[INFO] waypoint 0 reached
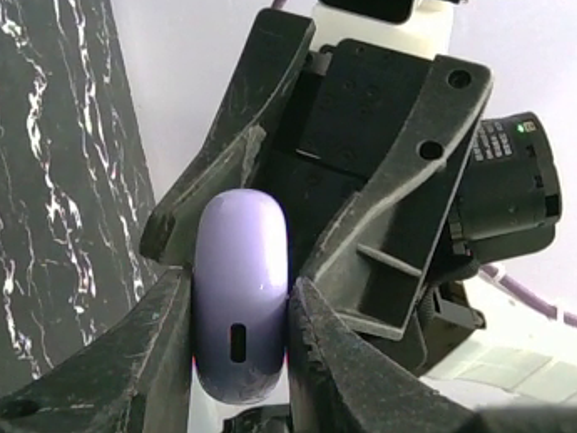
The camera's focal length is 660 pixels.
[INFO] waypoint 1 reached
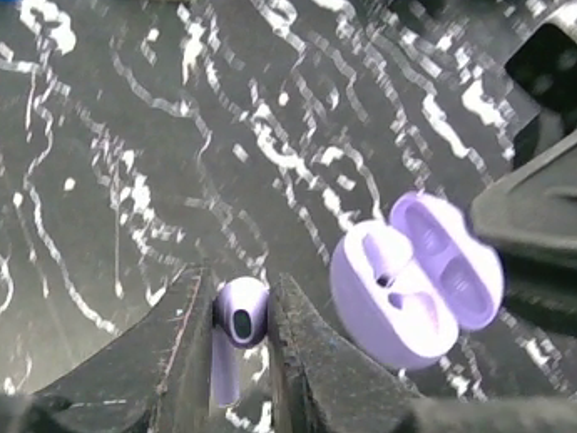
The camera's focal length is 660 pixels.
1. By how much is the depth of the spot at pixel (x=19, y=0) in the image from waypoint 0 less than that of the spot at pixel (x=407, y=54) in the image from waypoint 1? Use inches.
3.5
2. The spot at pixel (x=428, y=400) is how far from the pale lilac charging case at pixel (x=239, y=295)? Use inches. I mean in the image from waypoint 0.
2.2
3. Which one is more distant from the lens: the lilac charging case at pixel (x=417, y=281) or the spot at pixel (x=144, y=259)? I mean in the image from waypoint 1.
spot at pixel (x=144, y=259)
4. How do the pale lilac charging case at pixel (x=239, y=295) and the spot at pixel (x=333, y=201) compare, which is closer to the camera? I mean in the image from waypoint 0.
pale lilac charging case at pixel (x=239, y=295)
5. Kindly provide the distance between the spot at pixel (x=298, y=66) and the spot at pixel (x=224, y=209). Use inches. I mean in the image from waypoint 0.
4.5
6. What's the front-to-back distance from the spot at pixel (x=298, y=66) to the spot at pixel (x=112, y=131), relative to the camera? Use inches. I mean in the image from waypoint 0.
13.4
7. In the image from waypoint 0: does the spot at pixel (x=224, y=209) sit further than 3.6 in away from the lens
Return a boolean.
true
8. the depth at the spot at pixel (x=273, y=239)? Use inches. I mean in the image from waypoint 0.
5.5
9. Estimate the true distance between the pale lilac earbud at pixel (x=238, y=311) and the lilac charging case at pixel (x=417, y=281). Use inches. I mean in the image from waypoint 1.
3.5
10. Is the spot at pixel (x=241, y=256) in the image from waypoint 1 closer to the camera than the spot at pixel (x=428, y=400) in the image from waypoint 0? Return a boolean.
false
